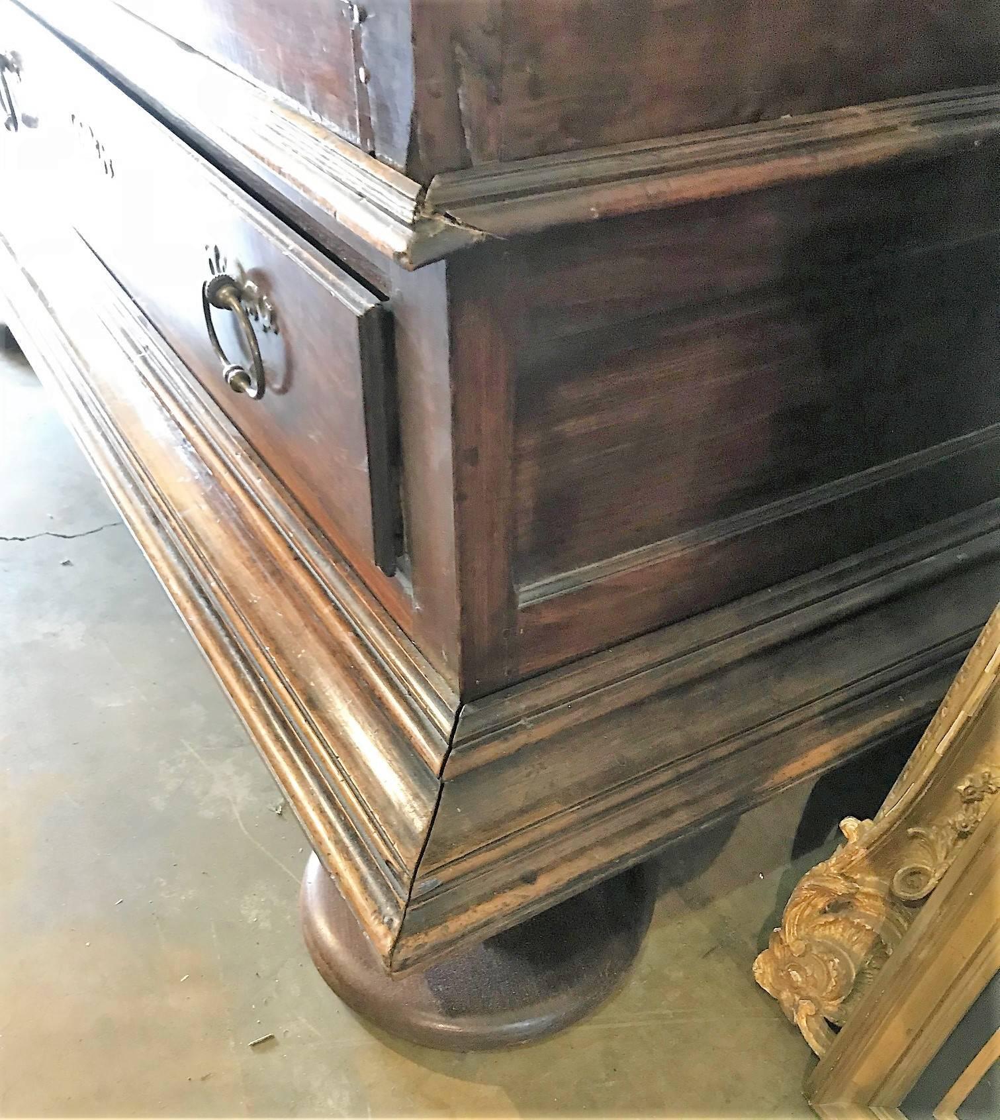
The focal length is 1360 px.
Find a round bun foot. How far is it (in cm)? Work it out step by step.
Position in the image: (486, 972)
Opposite edges: (324, 979), (633, 959)
Size in the image = sqrt((633 - 324)^2 + (979 - 959)^2) = 310 px
Actual size ≈ 19.4 cm
Depth = focal length * actual size / size in the image = 1360 * 19.4 / 310 = 85.1 cm
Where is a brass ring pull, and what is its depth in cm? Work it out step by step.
Position in the image: (234, 304)
Opposite edges: (215, 277), (253, 399)
Size in the image = sqrt((253 - 215)^2 + (399 - 277)^2) = 128 px
Actual size ≈ 6.7 cm
Depth = focal length * actual size / size in the image = 1360 * 6.7 / 128 = 71.2 cm
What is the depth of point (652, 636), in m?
0.712
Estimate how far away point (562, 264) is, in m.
0.566
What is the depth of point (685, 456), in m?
0.663
